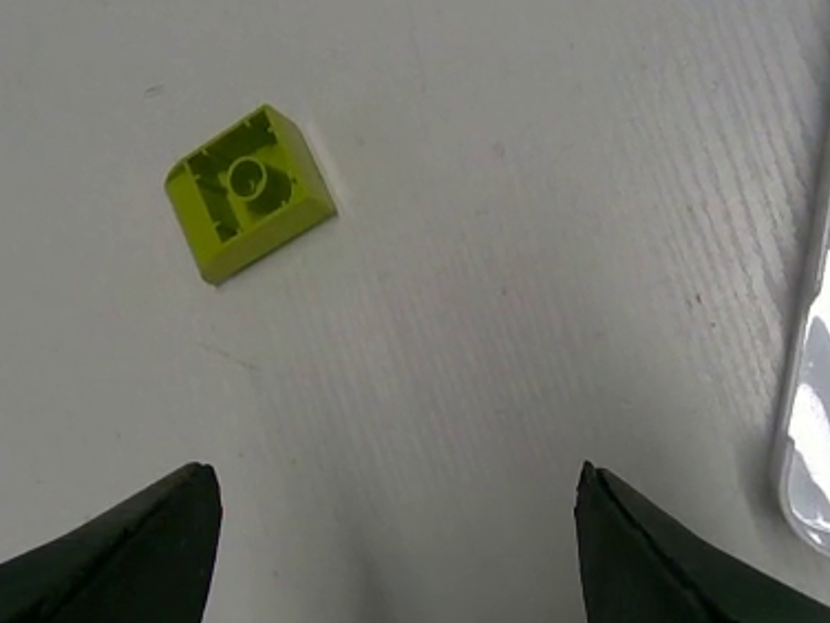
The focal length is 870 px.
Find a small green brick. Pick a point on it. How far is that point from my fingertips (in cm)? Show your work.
Where the fingertips would meet: pixel (396, 487), depth ≈ 14.9 cm
Small green brick: pixel (248, 191), depth ≈ 25.9 cm
Ahead = object depth − fingertip depth = 25.9 − 14.9 = 11.0 cm
Right of the fingertips ≈ -4.9 cm
Down from the fingertips ≈ -7.6 cm
Distance = √(ahead² + right² + down²) = √(11.0² + (-4.9)² + (-7.6)²) = 14.2 cm
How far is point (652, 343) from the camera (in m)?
0.23
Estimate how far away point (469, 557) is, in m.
0.25
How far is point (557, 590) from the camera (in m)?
0.24
